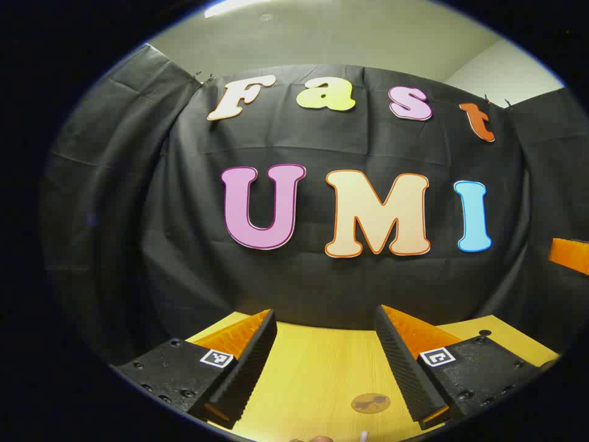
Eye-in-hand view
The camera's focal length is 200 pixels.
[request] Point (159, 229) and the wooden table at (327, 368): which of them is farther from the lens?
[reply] Looks like point (159, 229).
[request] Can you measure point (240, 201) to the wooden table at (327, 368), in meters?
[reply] Roughly 0.636 meters.
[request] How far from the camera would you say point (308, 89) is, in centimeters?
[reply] 66.4 centimeters or so.
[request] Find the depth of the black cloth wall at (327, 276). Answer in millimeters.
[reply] 599 millimeters from the camera.
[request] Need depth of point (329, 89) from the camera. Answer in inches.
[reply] It's about 25.5 inches away.
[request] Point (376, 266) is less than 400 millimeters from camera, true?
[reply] no
